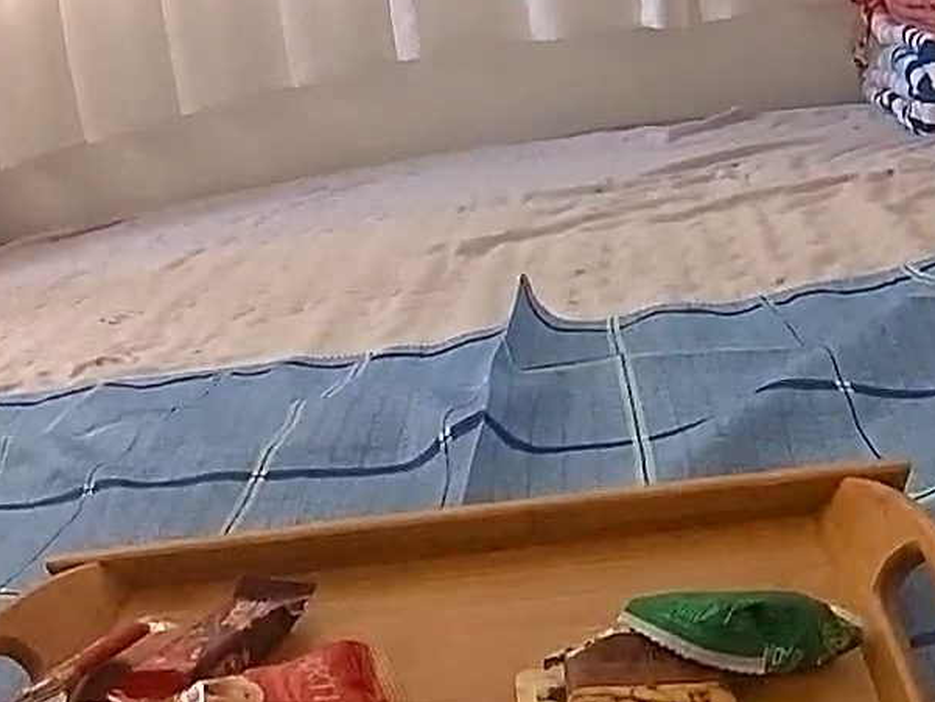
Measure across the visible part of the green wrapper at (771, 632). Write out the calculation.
Actual span ≈ 7.4 cm
Edge pixels: (637, 635), (861, 631)
Apparent span = √((861 − 637)² + (635 − 631)²) = 224 px
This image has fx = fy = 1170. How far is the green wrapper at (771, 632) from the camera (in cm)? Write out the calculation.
Distance from the camera = focal length × actual span / apparent span = 1170 × 7.4 / 224 = 38.7 cm
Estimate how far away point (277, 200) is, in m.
1.49
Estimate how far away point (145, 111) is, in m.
1.56
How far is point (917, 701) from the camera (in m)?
0.34
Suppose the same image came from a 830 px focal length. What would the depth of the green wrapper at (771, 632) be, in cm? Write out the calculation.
Distance from the camera = focal length × actual span / apparent span = 830 × 7.4 / 224 = 27.4 cm
